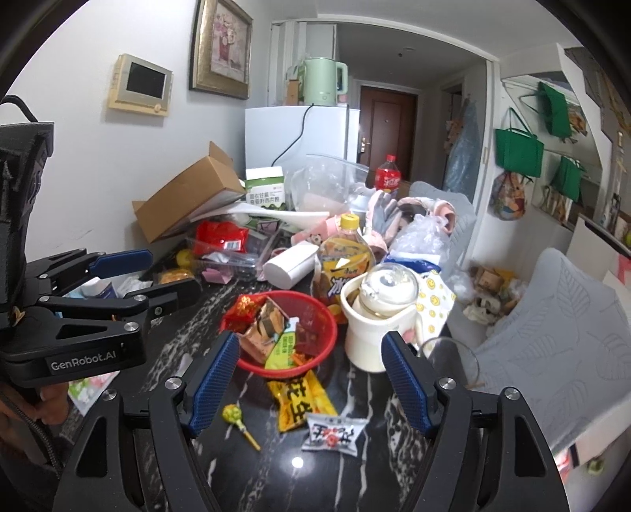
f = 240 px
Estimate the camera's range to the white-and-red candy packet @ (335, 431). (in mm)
Roughly 243 mm.
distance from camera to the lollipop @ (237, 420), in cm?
Roughly 25.9 cm.
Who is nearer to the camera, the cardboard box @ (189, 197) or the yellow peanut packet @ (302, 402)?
The closer one is the yellow peanut packet.
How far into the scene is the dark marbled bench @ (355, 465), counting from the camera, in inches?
About 8.8 in.
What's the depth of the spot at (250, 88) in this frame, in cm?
Around 104.3 cm.
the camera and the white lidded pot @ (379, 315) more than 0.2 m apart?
Yes.
